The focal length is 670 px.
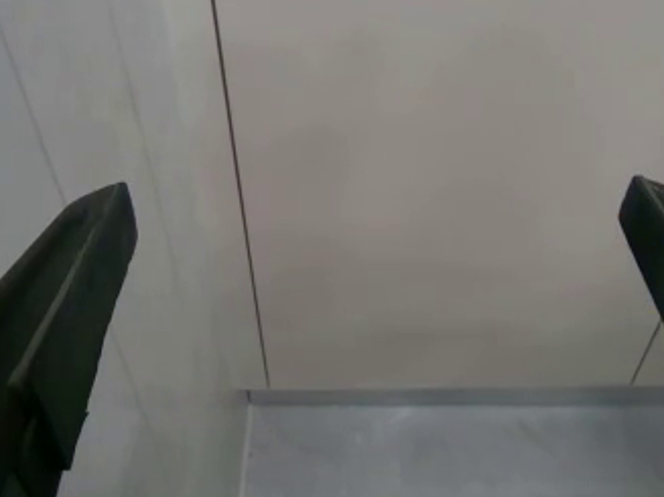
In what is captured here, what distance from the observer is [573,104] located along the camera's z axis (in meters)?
0.499

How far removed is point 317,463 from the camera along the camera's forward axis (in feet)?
2.475

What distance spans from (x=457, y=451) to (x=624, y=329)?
0.759ft

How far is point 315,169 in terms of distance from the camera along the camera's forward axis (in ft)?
1.734

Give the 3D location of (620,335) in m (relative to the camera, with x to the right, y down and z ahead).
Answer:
(0.304, 0.092, 0.702)

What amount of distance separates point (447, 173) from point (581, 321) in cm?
25.5

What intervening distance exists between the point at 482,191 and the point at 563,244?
107mm

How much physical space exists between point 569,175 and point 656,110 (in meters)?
0.081

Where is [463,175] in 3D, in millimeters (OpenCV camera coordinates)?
(107, -60, 541)

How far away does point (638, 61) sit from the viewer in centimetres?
47.6

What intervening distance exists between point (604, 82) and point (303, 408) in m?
0.504

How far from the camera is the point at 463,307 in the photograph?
658 mm

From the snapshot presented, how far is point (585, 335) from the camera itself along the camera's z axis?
2.293ft

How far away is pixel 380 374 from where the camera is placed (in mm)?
738

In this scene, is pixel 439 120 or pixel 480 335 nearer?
pixel 439 120

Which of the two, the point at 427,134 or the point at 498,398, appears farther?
the point at 498,398

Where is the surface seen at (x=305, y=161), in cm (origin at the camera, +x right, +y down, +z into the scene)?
(-2.1, -6.9, 52.2)

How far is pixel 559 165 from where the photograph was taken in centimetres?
53.8

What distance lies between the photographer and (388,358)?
71.7cm

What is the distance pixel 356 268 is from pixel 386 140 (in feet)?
0.471
